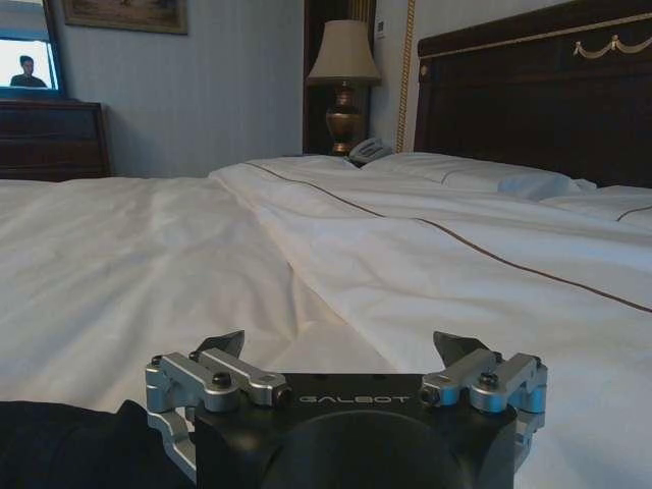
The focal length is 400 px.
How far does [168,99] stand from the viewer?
304.1 centimetres

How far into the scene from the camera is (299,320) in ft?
1.605

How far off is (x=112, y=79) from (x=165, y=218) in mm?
2636

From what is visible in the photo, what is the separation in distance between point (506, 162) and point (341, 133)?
1.032m

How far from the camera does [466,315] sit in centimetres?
35.7

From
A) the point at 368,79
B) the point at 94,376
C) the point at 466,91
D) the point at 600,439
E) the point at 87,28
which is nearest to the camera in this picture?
the point at 600,439

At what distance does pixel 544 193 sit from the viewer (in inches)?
45.65

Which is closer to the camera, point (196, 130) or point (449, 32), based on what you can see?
point (449, 32)

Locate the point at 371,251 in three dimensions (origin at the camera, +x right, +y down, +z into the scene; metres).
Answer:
(0.065, 0.005, 0.523)

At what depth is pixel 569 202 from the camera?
2.799ft

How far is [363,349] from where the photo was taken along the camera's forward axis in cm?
40.4

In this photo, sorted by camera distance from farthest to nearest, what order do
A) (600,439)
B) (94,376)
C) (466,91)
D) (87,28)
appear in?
1. (87,28)
2. (466,91)
3. (94,376)
4. (600,439)

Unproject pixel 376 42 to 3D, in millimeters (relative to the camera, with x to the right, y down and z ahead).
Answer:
(316, -1187, 2293)

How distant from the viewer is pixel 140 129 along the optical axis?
9.937ft

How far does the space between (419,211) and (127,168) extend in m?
3.041

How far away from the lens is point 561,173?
1.323 m

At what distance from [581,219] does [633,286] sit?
0.630 ft

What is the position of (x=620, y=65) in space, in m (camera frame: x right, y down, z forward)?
(0.844, -0.514, 1.117)

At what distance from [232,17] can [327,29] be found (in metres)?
1.270

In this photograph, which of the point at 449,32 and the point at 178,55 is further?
the point at 178,55

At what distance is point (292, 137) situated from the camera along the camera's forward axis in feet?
11.484

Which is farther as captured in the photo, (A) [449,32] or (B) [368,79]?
(B) [368,79]

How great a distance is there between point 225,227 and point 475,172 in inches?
33.27
